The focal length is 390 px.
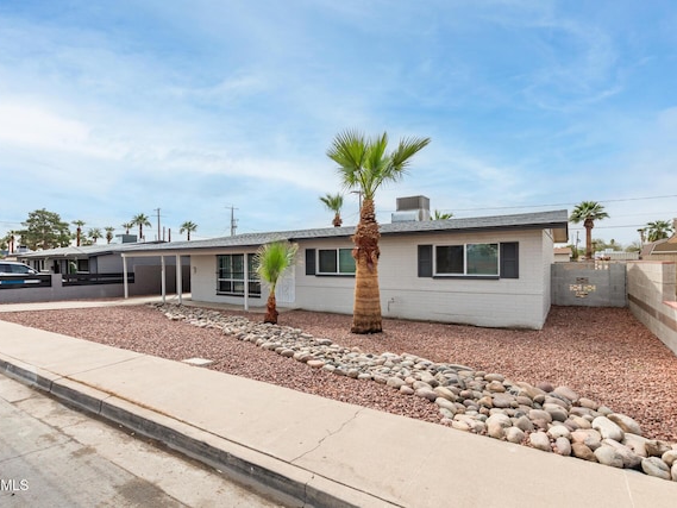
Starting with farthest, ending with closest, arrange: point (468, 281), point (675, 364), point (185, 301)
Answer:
point (185, 301)
point (468, 281)
point (675, 364)

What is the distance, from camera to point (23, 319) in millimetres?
11212

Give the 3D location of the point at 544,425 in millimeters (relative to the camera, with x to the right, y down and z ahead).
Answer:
(2126, 1774, 4077)

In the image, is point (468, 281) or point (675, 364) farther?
point (468, 281)

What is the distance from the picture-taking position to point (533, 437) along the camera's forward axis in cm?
371

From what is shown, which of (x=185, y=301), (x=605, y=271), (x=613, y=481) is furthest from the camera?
(x=185, y=301)

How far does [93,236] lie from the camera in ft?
215

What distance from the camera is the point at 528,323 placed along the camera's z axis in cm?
1038

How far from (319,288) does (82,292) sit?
43.6 ft

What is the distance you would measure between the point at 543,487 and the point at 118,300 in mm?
19478

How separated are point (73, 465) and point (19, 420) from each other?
1.64 metres

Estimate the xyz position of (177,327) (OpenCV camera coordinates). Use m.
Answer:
(-4.27, 1.96, 10.12)

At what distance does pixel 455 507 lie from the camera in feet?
8.70

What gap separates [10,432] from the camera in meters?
4.00

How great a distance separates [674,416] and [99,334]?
10492 millimetres

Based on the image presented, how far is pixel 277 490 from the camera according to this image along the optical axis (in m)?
3.06

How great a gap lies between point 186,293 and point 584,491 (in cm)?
2199

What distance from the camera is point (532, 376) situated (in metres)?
6.30

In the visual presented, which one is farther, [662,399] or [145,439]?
[662,399]

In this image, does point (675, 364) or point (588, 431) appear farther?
point (675, 364)

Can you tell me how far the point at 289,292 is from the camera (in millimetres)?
14769

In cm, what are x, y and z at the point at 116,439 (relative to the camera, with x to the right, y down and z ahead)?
(-231, 193, 392)

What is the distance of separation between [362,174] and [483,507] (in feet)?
26.2
